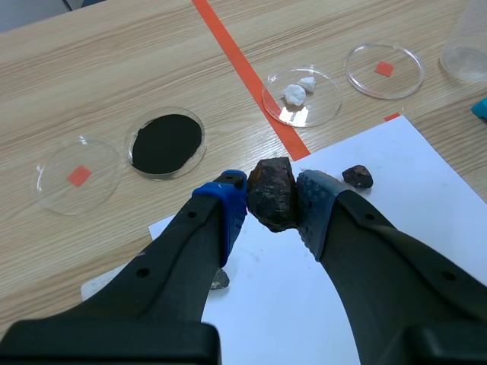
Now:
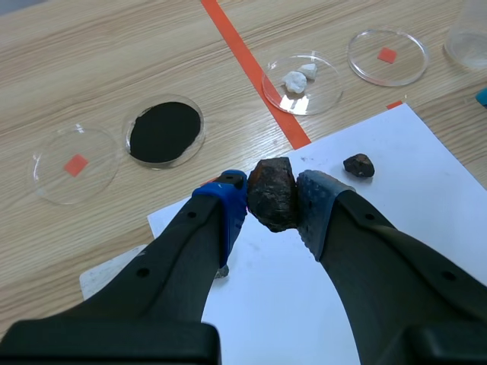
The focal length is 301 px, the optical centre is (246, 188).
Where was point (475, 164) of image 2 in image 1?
[472, 175]
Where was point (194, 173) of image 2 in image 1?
[195, 184]
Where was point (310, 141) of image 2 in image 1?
[309, 153]
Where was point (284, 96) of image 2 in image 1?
[283, 109]
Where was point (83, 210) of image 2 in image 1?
[85, 220]
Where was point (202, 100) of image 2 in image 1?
[203, 113]
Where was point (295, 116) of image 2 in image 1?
[295, 128]
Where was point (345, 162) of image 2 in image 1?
[343, 173]
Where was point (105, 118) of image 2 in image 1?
[108, 130]
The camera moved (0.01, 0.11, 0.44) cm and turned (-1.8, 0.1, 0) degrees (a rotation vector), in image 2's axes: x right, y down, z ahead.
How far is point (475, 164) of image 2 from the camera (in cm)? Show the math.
Same point in image 1: (472, 175)
Lens distortion: small
Corrected for the turn = (472, 175) rotated by (1.8, -0.1, 0) degrees = (472, 166)
Shift in x = 472 - 475 = -3 px, too small to triangulate
Depth ≈ 29.1 cm
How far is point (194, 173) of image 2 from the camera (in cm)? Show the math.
Same point in image 1: (195, 184)
Lens distortion: small
Corrected for the turn = (195, 184) rotated by (1.8, -0.1, 0) degrees = (194, 175)
Shift in y = 175 - 173 = 2 px, too small to triangulate
Depth ≈ 30.0 cm
